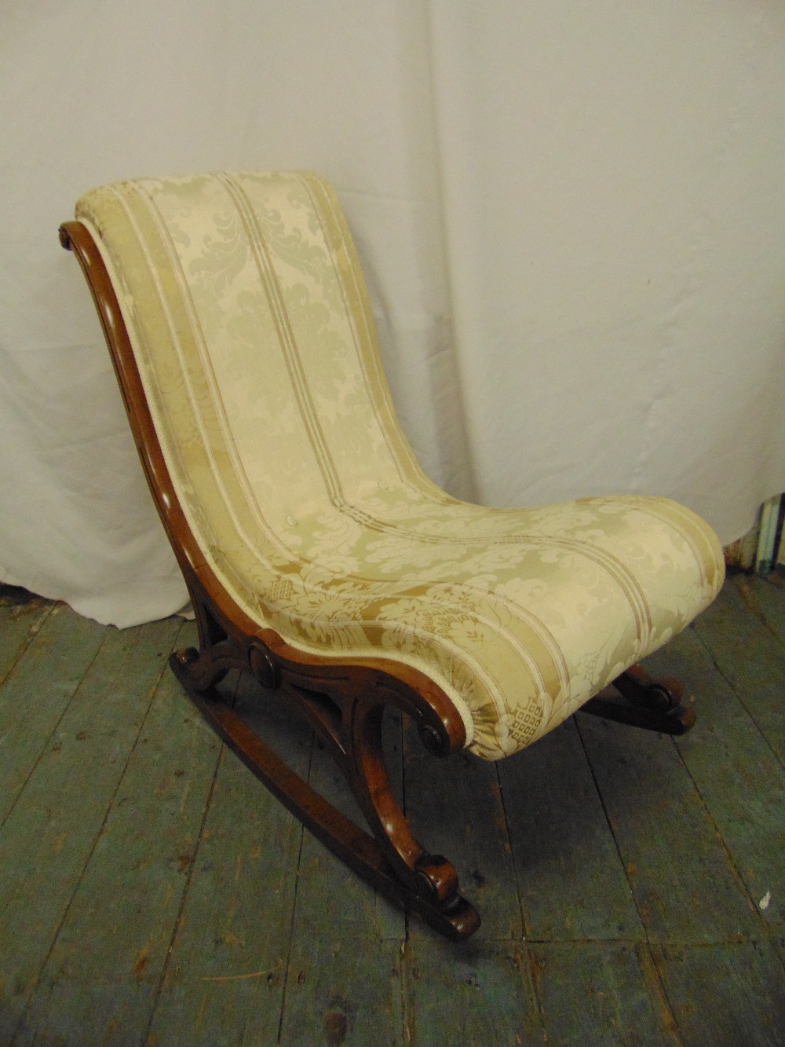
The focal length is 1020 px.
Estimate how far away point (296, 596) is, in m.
1.211
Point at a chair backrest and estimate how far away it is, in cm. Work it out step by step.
Position in the image: (253, 357)
Edges: (196, 178), (297, 568)
Apparent span = sqrt((297 - 196)^2 + (568 - 178)^2) = 403 px
Actual span ≈ 53.5 cm
Distance = focal length * actual span / apparent span = 1020 * 53.5 / 403 = 135.4 cm
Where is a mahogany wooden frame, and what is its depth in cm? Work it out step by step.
Position in the image: (326, 682)
Edges: (60, 232), (479, 923)
Apparent span = sqrt((479 - 60)^2 + (923 - 232)^2) = 808 px
Actual span ≈ 97.0 cm
Distance = focal length * actual span / apparent span = 1020 * 97.0 / 808 = 122.5 cm
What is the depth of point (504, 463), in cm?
163.9
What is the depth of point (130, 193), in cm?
128.7
